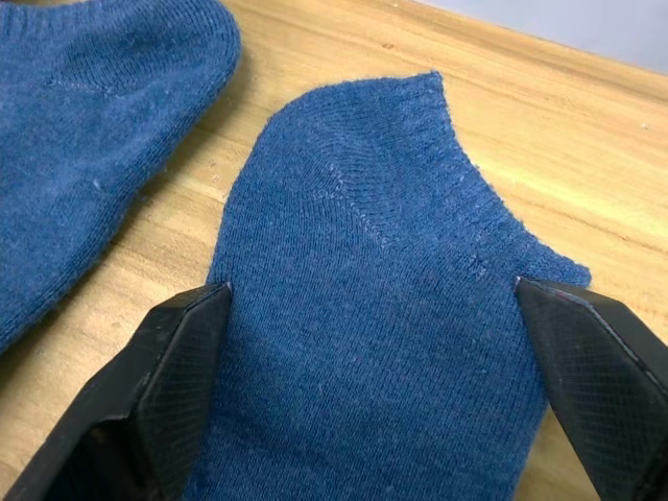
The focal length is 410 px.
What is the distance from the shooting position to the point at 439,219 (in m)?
0.112

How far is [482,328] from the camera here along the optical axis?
0.097 metres

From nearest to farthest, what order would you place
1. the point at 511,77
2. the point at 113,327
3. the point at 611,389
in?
the point at 611,389 → the point at 113,327 → the point at 511,77

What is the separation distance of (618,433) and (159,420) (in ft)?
0.245

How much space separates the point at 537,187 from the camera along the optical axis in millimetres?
125

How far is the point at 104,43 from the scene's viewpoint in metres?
0.121

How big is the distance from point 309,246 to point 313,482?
0.055 m

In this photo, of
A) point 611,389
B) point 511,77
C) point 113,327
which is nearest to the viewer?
point 611,389

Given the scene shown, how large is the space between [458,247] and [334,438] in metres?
0.054

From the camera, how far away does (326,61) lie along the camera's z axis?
14.3 cm

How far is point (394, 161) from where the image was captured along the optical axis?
0.389 ft

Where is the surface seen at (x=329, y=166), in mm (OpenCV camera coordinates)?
(-1, -23, 113)

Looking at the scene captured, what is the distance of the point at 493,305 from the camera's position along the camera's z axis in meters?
0.098

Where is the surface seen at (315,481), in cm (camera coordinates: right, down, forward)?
(-0.4, 5.1, 8.8)

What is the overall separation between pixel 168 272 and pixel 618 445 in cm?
10.5

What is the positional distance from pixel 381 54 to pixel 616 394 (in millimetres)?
126

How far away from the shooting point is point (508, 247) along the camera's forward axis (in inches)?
4.08

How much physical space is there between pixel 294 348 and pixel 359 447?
1.02 inches

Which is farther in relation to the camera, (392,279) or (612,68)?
(612,68)

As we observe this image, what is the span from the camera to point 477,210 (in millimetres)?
113

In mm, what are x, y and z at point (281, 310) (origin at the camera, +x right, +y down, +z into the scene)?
(-13, 15, 99)

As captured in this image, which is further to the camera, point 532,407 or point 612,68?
point 612,68
